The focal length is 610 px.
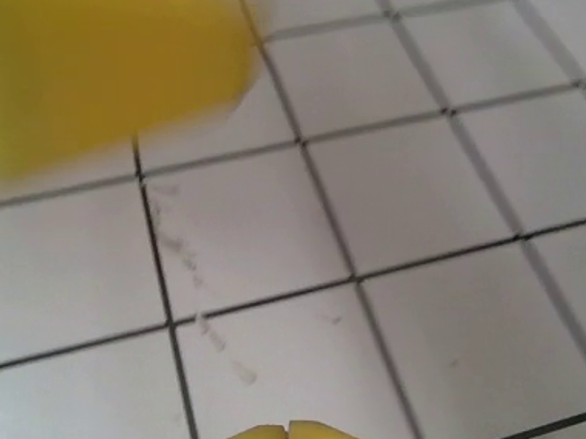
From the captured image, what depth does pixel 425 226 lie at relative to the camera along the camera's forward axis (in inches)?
13.76

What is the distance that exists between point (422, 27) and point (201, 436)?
0.323 meters

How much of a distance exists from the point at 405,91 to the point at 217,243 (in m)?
0.168

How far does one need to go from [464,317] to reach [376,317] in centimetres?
4.6

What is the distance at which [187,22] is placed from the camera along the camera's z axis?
0.226 feet

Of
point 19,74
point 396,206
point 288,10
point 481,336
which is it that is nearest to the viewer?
point 19,74

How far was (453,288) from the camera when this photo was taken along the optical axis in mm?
328

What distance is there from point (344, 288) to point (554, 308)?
11.1cm

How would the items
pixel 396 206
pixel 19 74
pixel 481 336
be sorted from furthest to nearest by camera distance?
pixel 396 206, pixel 481 336, pixel 19 74

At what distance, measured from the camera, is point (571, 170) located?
1.236 ft

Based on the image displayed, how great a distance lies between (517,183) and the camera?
0.370 metres

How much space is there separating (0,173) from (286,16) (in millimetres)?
404

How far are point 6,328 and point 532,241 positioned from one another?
0.286m

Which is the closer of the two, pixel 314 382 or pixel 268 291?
pixel 314 382

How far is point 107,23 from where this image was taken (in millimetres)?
64

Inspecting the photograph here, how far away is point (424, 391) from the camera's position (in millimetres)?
295

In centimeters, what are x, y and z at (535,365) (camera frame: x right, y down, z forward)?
(12.1, 7.3, 30.5)

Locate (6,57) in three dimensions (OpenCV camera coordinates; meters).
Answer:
(-0.029, -0.017, 0.062)

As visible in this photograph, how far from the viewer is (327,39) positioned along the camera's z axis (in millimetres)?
435

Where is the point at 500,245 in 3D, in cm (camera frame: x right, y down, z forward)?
(11.6, 1.4, 34.5)

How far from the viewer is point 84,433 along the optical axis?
0.905 feet

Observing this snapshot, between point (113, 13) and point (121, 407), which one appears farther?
point (121, 407)
